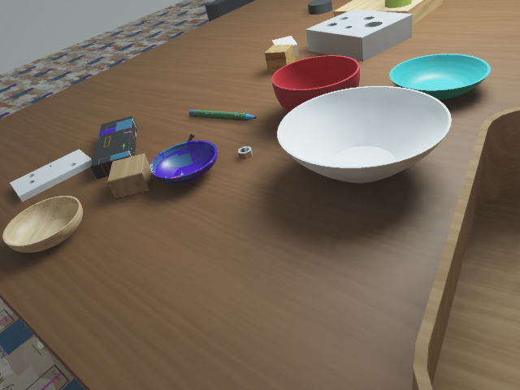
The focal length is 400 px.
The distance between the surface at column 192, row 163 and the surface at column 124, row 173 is 0.08 meters.
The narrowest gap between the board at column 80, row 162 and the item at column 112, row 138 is 0.01 meters.
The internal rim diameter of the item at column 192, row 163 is 0.08 meters.
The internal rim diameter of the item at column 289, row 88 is 0.11 meters.
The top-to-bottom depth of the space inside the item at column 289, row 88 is 0.05 meters.
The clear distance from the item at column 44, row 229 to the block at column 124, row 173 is 0.04 meters.
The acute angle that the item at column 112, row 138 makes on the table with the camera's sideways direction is 77°.
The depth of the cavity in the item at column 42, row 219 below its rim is 0.02 meters.
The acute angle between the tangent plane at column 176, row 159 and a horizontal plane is 38°.
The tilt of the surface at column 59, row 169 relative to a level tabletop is 0°.
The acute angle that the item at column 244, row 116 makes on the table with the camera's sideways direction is 29°.
